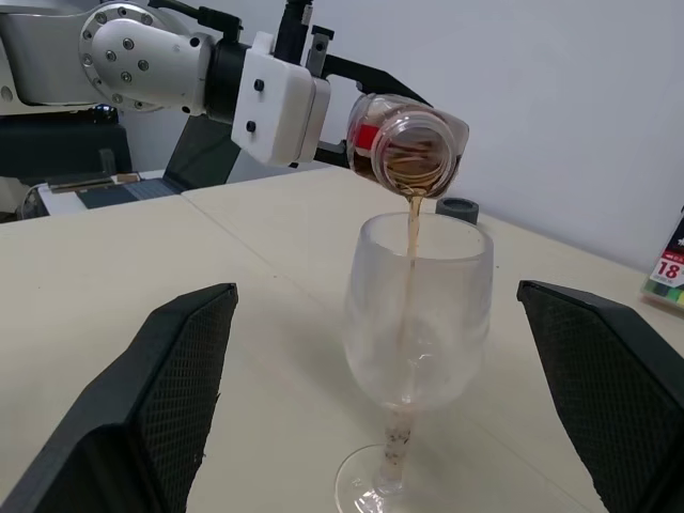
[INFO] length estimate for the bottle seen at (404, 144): 0.06 meters
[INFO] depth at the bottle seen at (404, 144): 0.19 meters
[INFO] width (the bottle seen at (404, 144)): 0.04 meters
